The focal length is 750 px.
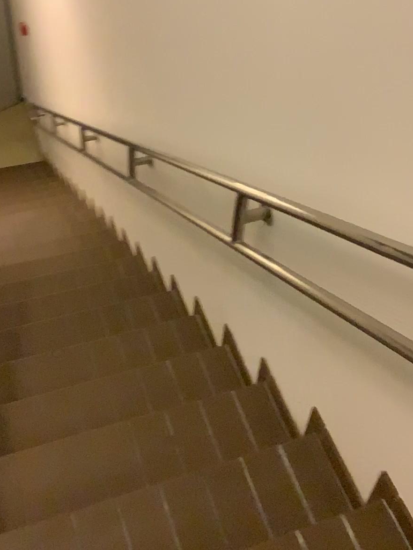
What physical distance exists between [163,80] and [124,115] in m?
0.70

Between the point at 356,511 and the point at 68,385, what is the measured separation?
117 cm

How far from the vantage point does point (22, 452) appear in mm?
2147

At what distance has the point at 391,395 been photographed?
1526 mm

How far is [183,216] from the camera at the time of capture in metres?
2.62

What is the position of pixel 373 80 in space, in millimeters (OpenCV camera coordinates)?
(298, -347, 1296)

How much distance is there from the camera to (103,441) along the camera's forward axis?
2.16 meters

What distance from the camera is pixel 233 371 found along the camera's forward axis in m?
2.42

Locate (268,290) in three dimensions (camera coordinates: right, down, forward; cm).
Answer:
(17, 4, 203)

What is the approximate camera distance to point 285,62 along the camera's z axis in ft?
5.29

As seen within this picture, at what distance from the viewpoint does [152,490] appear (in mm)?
1882

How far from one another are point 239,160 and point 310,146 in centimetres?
45

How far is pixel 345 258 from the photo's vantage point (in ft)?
5.15

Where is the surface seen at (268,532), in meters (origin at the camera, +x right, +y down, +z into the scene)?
(0.14, 0.56, 1.70)

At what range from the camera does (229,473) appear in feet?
6.38

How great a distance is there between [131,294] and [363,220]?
1952mm

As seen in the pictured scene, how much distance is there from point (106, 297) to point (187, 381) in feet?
3.07
